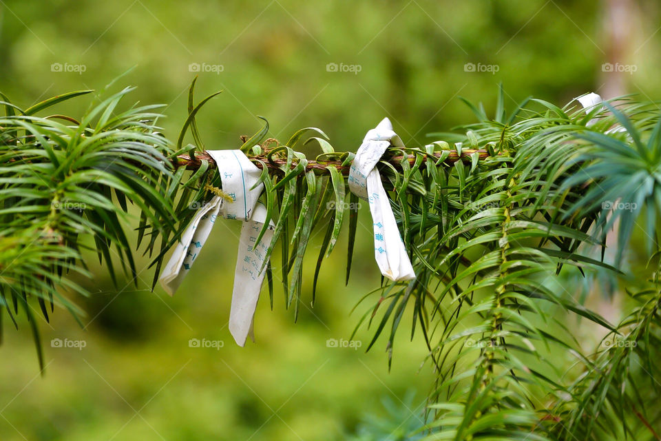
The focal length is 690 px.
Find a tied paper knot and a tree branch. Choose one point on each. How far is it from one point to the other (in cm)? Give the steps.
Tied paper knot: at (248, 248), depth ≈ 36.9 cm
Tree branch: at (323, 165), depth ≈ 36.6 cm
Gap across the image ≈ 6.0 cm
Depth gap = 36.9 - 36.6 = 0.3 cm
Straight-line distance = √(gap across the image² + depth gap²) = √(6.0² + 0.3²) = 6.0 cm
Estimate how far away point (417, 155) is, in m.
0.366
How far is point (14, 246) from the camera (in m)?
0.280
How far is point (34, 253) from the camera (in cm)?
27.6
